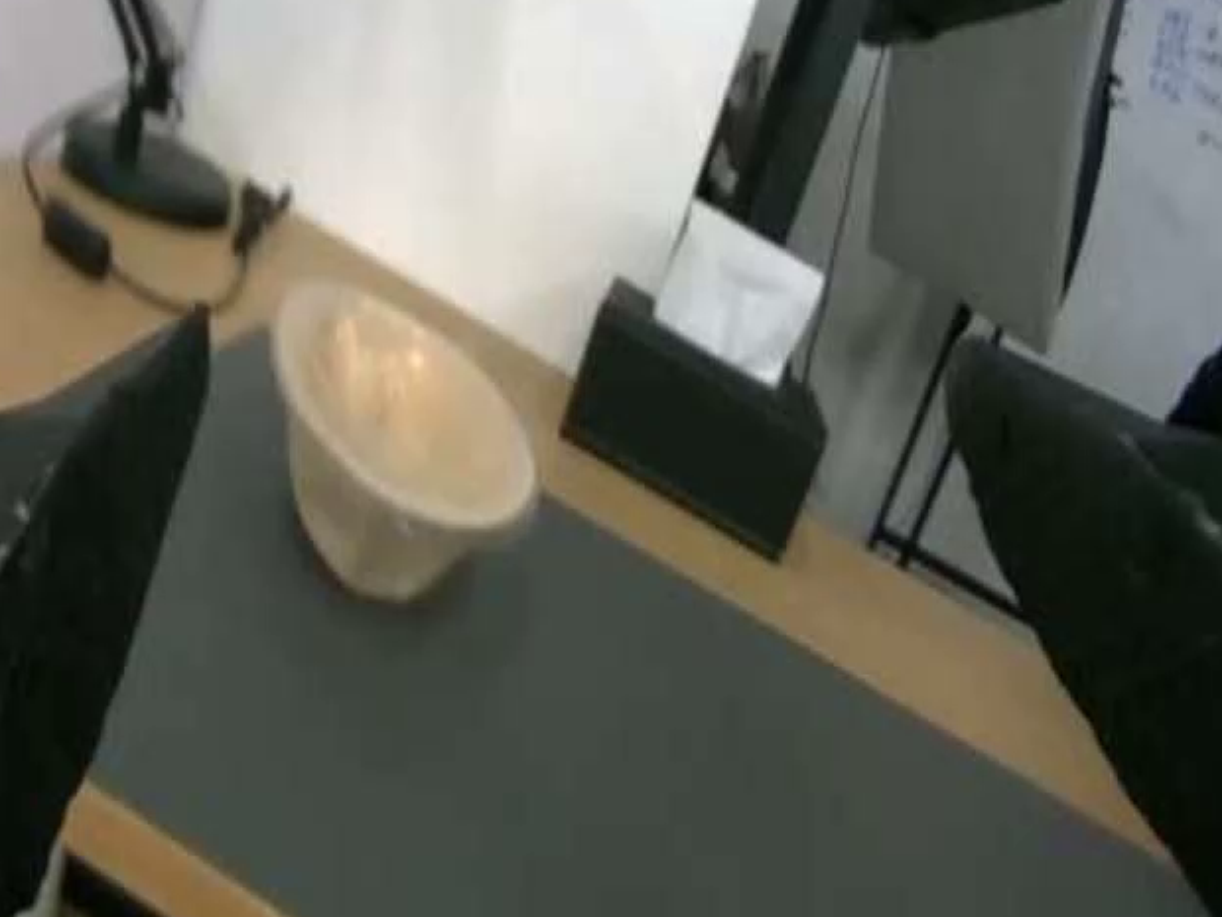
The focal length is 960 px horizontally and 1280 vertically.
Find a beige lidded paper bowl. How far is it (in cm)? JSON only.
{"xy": [403, 436], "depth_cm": 57.4}
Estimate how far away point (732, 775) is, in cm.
50.2
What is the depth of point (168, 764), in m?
0.357
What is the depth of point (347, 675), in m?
0.439
